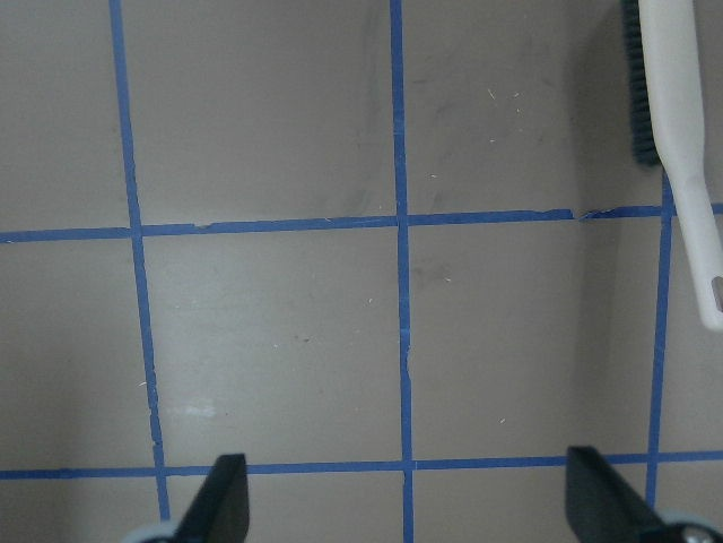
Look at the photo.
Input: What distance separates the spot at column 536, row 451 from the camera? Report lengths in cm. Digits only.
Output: 50.8
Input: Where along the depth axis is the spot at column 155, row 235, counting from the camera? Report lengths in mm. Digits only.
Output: 480
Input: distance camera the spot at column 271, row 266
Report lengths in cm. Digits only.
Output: 48.3
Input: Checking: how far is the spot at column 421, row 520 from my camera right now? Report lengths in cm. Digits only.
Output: 52.3
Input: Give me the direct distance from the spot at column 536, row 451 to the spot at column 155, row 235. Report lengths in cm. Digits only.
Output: 41.5
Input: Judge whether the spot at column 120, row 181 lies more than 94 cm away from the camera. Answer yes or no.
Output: No
